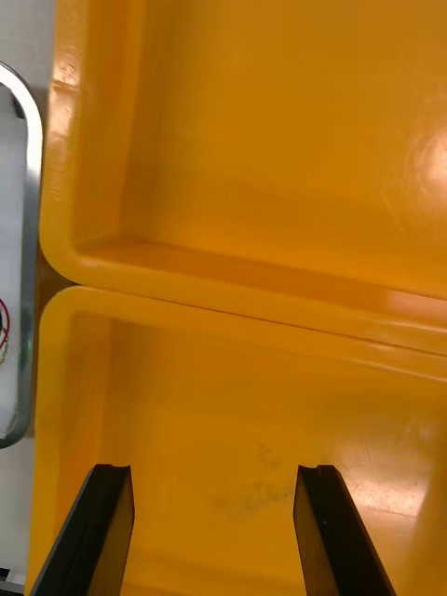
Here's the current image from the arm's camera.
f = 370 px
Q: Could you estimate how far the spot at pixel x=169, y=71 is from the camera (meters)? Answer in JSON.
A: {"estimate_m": 0.221}
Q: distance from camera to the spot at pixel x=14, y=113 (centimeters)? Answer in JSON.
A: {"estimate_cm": 22.9}
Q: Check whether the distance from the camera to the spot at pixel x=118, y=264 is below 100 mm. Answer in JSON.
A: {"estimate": false}
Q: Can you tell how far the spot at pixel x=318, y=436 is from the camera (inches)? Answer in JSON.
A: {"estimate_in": 10.8}
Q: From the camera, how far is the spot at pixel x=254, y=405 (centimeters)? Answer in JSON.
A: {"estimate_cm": 27.2}
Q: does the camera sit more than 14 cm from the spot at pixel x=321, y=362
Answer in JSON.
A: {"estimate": true}
